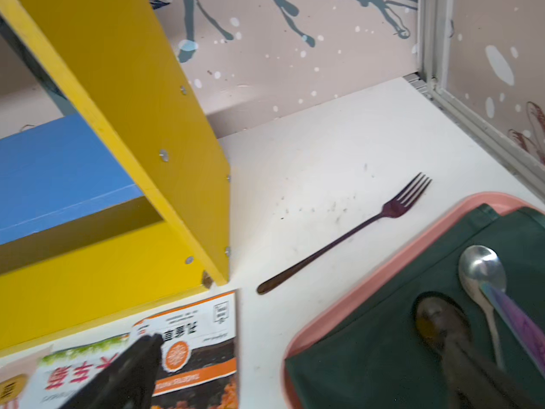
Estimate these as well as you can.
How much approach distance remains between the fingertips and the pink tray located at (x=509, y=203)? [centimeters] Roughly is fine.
18 cm
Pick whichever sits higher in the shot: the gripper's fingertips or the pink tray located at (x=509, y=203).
the pink tray located at (x=509, y=203)
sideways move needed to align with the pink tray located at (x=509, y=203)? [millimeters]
right by 203 mm
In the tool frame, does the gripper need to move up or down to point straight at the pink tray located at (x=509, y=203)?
down
